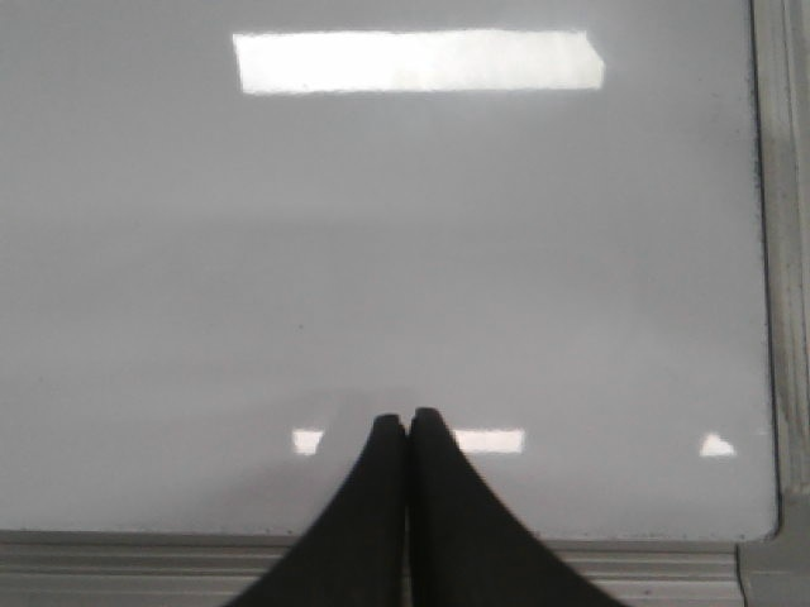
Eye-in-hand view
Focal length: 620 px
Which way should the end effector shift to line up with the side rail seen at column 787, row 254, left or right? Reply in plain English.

Pretty sure it's right.

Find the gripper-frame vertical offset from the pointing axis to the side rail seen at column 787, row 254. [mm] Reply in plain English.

Go 21 millimeters up.

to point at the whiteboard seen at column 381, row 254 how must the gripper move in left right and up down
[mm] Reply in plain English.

Move 7 millimeters to the left and 22 millimeters up.

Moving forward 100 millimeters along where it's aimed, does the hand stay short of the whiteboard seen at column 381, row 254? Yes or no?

no

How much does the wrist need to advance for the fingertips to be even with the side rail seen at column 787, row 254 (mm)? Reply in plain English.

About 59 millimeters.

